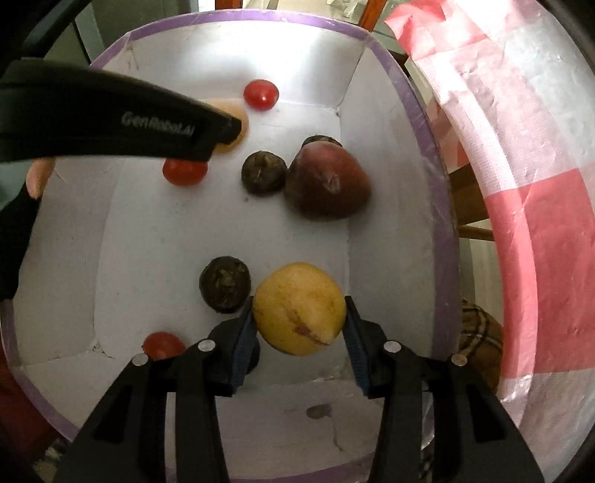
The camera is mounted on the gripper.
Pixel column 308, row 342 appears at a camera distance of 3.5 inches.
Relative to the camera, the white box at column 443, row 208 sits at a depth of 3.6 inches.
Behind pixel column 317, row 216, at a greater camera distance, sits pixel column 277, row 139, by 1.8 inches.
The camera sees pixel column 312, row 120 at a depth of 8.8 inches.
